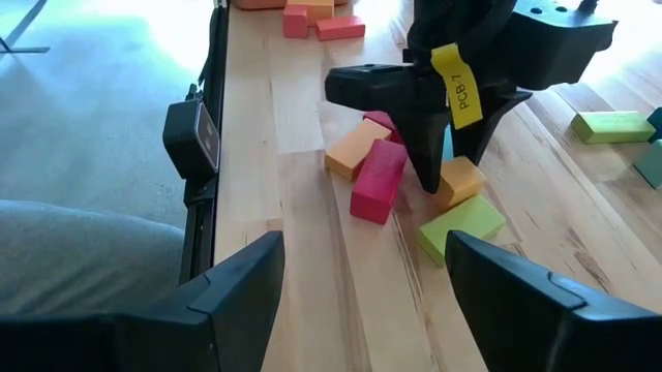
Suppose the image is rotated so its right edge becomes the top edge. Would the smaller red bar at x=380, y=176 be above or below the green block at x=598, y=127?
below
Would a robot that believes the green block at x=598, y=127 is further right than the smaller red bar at x=380, y=176 in this view be mistaken?
no
